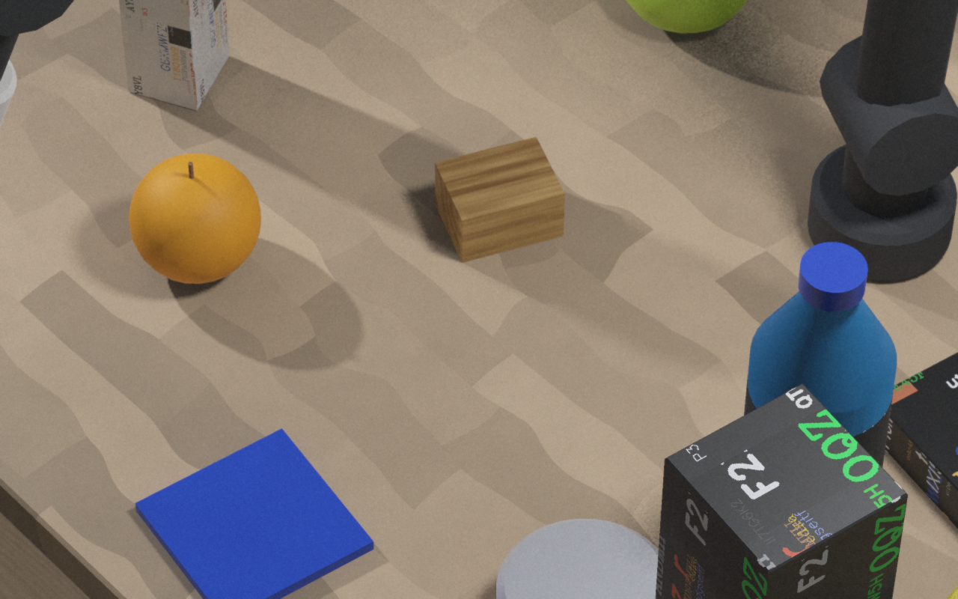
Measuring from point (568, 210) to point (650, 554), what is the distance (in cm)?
25.6

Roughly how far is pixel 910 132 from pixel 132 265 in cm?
40.8

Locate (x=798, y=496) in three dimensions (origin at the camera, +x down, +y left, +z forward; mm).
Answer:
(81, -132, 1477)

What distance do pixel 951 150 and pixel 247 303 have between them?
0.367 meters

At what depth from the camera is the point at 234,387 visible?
5.921 ft

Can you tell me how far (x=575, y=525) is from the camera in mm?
1704

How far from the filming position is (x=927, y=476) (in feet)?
5.743

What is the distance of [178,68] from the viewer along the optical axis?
1910 millimetres

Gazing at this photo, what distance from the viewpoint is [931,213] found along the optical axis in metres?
1.836

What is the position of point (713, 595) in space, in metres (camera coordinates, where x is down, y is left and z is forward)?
(0.125, -0.099, 1.510)

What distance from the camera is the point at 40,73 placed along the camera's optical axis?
6.395 ft

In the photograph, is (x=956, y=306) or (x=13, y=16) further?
(x=956, y=306)

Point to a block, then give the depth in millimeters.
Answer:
[499,199], 1844 millimeters

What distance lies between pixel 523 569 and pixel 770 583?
249mm

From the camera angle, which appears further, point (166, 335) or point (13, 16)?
point (166, 335)

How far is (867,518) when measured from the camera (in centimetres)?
147.1

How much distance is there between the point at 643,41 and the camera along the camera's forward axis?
1966 millimetres

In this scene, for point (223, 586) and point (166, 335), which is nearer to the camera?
point (223, 586)
